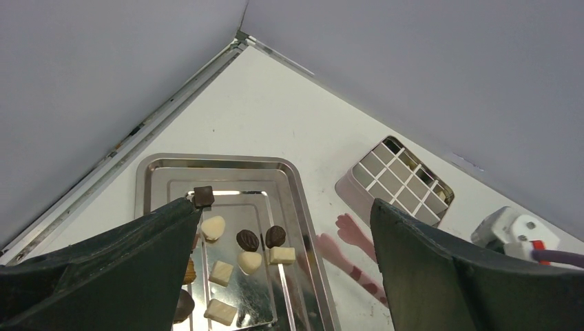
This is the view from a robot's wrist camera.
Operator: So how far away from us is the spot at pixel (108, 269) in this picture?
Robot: 0.079 m
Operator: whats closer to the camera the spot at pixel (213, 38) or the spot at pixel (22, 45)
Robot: the spot at pixel (22, 45)
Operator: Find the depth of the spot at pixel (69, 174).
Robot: 0.412 m
